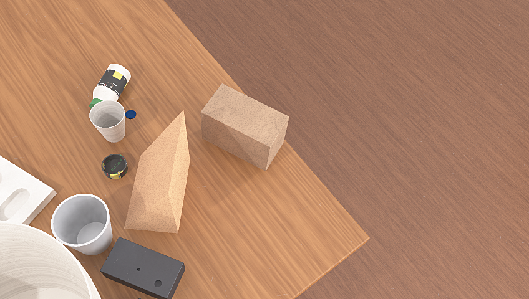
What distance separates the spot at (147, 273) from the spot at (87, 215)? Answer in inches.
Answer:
5.5
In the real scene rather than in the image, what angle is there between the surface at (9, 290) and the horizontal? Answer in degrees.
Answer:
74
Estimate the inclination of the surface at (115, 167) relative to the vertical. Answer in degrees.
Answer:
90
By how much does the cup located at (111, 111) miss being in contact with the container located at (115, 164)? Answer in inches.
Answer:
1.1
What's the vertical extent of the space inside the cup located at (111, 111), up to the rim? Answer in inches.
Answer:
2.5
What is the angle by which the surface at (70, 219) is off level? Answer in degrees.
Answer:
82
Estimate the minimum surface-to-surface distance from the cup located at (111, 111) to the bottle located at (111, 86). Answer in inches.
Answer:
0.6
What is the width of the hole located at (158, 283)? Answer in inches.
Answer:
0.4
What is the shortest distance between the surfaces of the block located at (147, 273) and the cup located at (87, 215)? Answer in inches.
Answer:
0.5
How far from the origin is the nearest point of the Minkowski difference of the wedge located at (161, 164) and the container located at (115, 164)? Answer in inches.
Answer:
0.6
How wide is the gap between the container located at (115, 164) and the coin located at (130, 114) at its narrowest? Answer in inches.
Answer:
3.3
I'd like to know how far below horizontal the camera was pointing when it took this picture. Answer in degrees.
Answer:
60
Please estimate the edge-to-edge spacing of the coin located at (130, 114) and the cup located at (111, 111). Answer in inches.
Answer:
0.8
